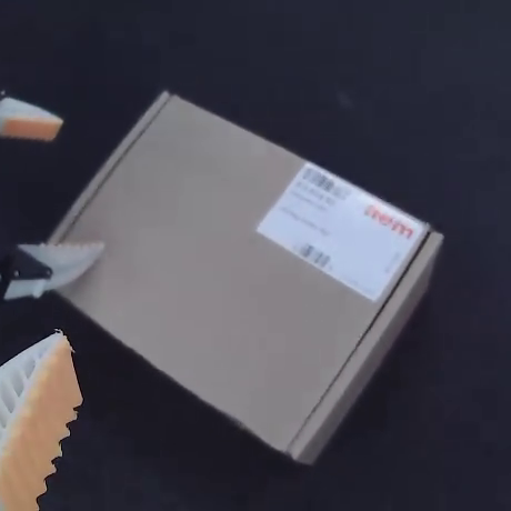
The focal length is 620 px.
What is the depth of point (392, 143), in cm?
41.7
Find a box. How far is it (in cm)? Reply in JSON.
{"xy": [263, 280], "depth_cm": 28.5}
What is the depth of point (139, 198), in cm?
31.2
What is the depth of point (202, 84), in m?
0.46
